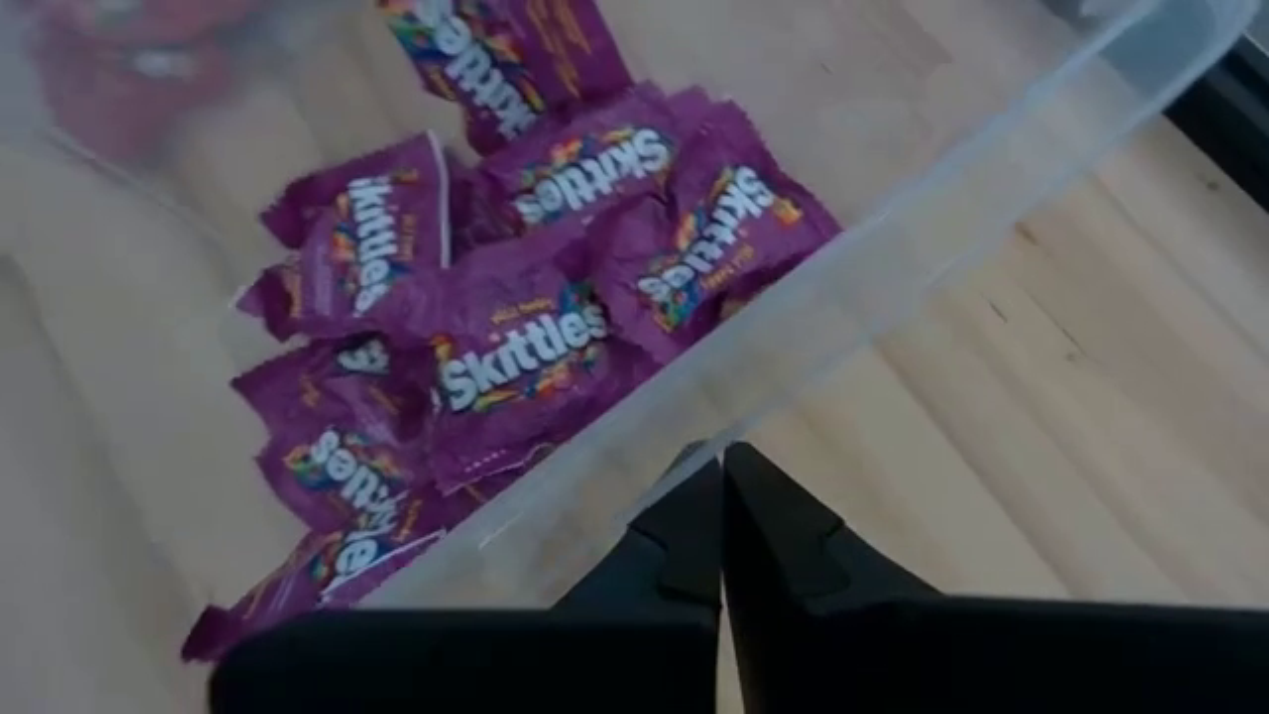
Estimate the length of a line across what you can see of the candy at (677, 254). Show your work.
Real size: about 7.3 cm
Edges: (609, 313), (778, 168)
Size in pixels = sqrt((778 - 609)^2 + (313 - 168)^2) = 223 px
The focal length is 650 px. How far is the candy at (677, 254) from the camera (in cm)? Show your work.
Depth = focal length * real size / size in pixels = 650 * 7.3 / 223 = 21.3 cm
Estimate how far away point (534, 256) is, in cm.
18.9
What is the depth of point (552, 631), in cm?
3.5
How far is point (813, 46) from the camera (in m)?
0.24
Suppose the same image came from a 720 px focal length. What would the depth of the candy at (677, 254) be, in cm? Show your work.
Depth = focal length * real size / size in pixels = 720 * 7.3 / 223 = 23.6 cm
